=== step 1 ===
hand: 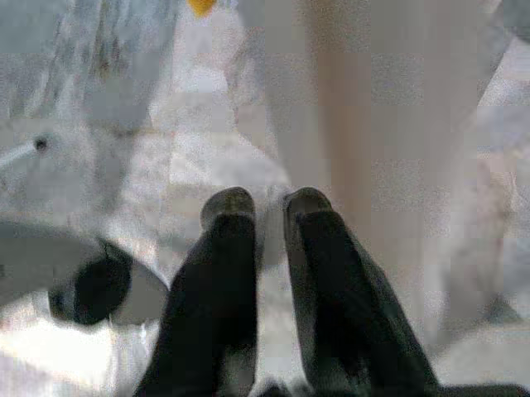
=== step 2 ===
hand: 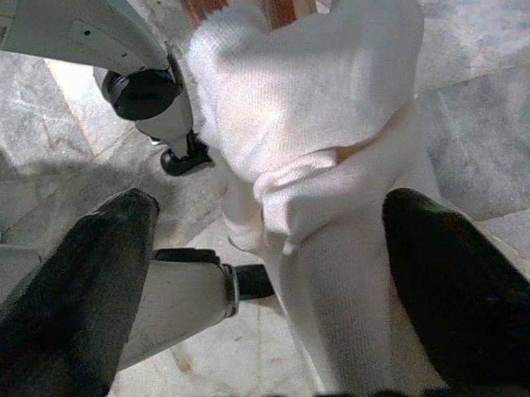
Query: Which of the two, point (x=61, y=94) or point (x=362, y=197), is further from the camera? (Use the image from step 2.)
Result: point (x=61, y=94)
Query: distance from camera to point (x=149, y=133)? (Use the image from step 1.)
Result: ~35.3 inches
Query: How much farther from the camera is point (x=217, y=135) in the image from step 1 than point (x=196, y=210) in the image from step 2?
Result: 4.7 inches
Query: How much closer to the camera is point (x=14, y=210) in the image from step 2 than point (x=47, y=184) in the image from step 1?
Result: 6.2 inches
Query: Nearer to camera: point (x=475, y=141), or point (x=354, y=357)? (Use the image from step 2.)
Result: point (x=354, y=357)
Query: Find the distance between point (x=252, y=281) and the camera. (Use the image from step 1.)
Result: ~2.7 inches
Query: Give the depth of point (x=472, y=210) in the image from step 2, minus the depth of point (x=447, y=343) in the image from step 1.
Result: 3.5 inches
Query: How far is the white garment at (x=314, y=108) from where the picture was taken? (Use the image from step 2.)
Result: ~3.7 inches
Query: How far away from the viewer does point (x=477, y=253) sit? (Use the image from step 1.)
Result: ~23.3 inches
